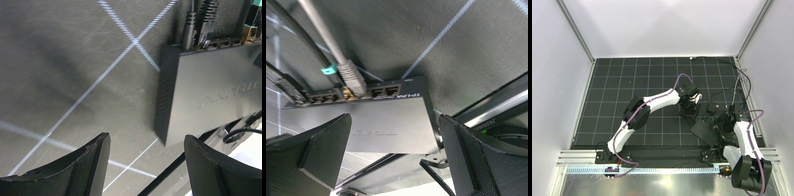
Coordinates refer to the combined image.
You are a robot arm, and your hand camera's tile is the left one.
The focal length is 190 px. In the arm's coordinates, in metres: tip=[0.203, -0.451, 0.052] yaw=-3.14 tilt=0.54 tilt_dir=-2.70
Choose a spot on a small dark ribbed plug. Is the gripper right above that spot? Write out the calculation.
Small dark ribbed plug: at (207, 20)
Going straight down, the gripper lands at: (129, 112)
Offset right in the image ≈ 0.060 m
Offset up in the image ≈ 0.078 m
Image right, in the arm's axes = (cos(yaw), sin(yaw)) = (cos(-3.14), sin(-3.14)) = (-1.000, -0.002)
Image up, in the arm's axes = (-sin(yaw), cos(yaw)) = (0.002, -1.000)
Move = offset right * image right + offset up * image up = 0.060 * (-1.000, -0.002) + 0.078 * (0.002, -1.000) = (-0.060, -0.078) m
New position = tip + move = (0.203, -0.451) + (-0.060, -0.078) = (0.143, -0.529) m
Length of the move = sqrt((-0.060)^2 + (-0.078)^2) = 0.098 m
Lined up (within 0.02 m)? 0.098 >= 0.02, so no
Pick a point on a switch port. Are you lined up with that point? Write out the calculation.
Switch port: at (208, 43)
Going straight down, the gripper lands at: (129, 112)
Offset right in the image ≈ 0.064 m
Offset up in the image ≈ 0.060 m
Image right, in the arm's axes = (cos(yaw), sin(yaw)) = (cos(-3.14), sin(-3.14)) = (-1.000, -0.002)
Image up, in the arm's axes = (-sin(yaw), cos(yaw)) = (0.002, -1.000)
Move = offset right * image right + offset up * image up = 0.064 * (-1.000, -0.002) + 0.060 * (0.002, -1.000) = (-0.064, -0.060) m
New position = tip + move = (0.203, -0.451) + (-0.064, -0.060) = (0.139, -0.511) m
Length of the move = sqrt((-0.064)^2 + (-0.060)^2) = 0.088 m
Lined up (within 0.02 m)? 0.088 >= 0.02, so no
